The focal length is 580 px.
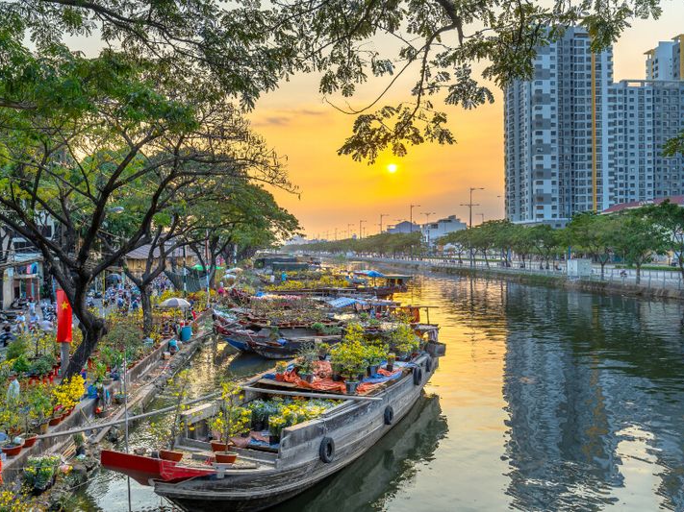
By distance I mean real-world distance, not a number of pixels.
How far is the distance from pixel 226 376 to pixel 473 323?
1954 centimetres

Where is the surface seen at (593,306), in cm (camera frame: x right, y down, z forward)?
(1906, 388, 4463)

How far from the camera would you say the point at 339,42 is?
348 inches

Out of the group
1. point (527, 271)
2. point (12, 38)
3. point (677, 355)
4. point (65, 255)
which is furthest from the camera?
point (527, 271)

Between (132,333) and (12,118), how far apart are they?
34.8 ft

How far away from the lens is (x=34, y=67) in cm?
753

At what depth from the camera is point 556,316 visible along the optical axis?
132 ft

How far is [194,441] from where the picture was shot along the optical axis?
36.9 ft

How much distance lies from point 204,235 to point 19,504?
33.1 m

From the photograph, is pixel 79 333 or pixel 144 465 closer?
pixel 144 465

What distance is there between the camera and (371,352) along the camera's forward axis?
628 inches

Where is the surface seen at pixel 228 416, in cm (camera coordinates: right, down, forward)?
(-215, 303, 1092)

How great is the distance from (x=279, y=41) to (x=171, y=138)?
728 centimetres

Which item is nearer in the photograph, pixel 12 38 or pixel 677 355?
pixel 12 38

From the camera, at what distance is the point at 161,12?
337 inches

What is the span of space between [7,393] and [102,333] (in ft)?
9.10

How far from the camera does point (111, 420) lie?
14.5 meters

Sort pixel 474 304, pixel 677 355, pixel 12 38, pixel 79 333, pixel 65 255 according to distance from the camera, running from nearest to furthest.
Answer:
pixel 12 38
pixel 65 255
pixel 79 333
pixel 677 355
pixel 474 304

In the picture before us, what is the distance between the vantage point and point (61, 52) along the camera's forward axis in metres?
8.98

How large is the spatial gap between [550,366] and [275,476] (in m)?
17.2

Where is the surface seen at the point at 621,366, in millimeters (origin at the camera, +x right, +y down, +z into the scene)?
(11632, 4603, 24461)

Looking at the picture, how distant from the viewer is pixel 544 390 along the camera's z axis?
20.8 metres

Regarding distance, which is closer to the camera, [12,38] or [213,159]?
[12,38]
